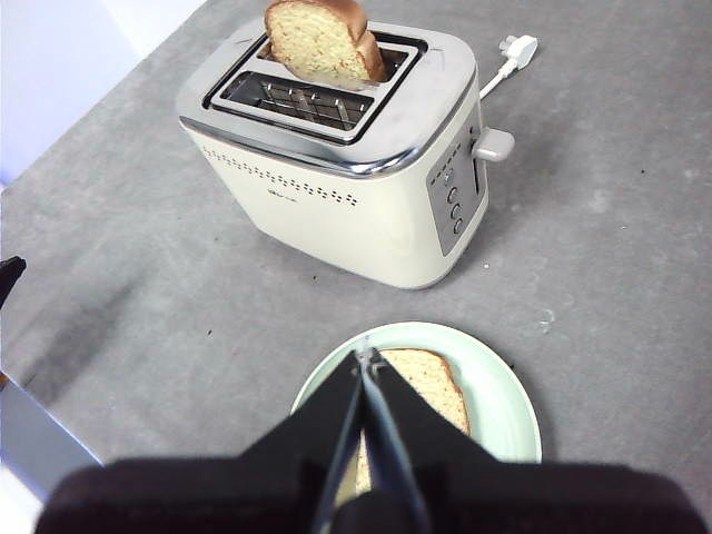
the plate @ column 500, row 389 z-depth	40.6 centimeters
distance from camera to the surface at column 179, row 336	53.7 centimeters
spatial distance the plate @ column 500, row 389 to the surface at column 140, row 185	55.1 centimeters
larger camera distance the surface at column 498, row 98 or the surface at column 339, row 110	the surface at column 498, row 98
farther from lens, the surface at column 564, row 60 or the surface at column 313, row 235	the surface at column 564, row 60
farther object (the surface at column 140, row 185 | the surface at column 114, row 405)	the surface at column 140, row 185
